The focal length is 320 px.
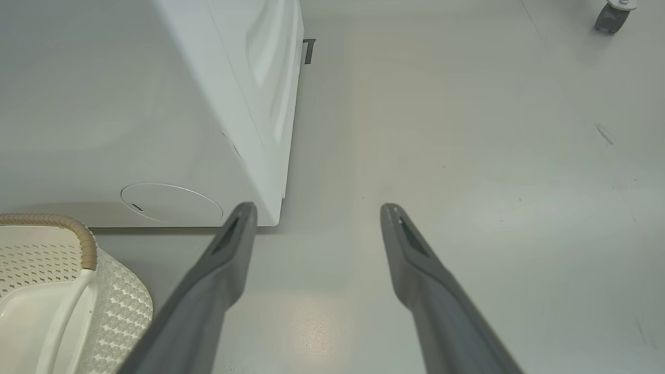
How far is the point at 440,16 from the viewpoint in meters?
0.626

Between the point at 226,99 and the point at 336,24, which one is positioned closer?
the point at 226,99

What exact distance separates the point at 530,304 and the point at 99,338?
1.332 feet

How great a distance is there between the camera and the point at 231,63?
23.4cm

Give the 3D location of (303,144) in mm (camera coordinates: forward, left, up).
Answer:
(470, 44, 64)

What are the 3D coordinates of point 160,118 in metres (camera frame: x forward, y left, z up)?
(0.212, 0.122, 0.048)

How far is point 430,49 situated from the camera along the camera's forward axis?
1.882 ft

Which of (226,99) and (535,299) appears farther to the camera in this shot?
(535,299)

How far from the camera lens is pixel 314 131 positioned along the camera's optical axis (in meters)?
0.483

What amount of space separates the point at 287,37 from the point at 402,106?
0.203m

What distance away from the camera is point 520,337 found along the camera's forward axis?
32.4 centimetres

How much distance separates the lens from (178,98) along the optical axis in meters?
0.197

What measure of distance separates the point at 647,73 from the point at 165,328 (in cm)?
72.7

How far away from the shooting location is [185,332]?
2.36 inches

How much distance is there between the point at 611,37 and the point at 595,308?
1.639ft

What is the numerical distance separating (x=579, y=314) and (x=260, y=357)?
0.327 m

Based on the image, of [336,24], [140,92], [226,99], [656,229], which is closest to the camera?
[140,92]

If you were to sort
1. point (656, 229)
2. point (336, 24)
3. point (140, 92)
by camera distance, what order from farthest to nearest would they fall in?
point (336, 24)
point (656, 229)
point (140, 92)

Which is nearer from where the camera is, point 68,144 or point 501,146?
point 68,144

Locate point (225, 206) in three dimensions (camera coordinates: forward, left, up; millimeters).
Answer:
(328, 114, -21)

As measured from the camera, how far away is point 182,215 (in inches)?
13.65

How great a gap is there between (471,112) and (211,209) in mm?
398

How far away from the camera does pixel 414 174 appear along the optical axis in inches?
17.10
